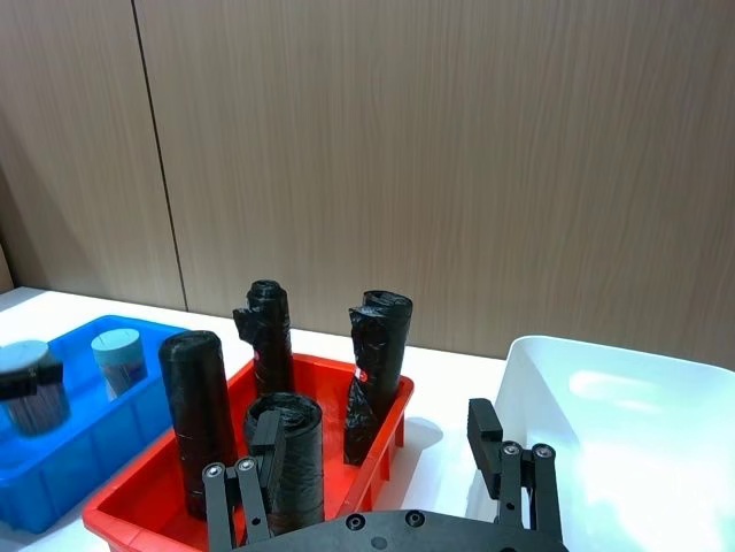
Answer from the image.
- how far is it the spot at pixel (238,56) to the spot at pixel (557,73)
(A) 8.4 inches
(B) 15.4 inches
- B
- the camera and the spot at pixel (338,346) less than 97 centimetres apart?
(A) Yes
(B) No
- A
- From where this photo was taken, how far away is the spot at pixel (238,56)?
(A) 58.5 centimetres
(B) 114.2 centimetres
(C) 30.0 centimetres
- A
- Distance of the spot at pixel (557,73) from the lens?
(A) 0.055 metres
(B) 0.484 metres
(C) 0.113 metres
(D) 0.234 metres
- B
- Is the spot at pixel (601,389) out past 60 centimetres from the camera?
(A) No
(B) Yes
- A
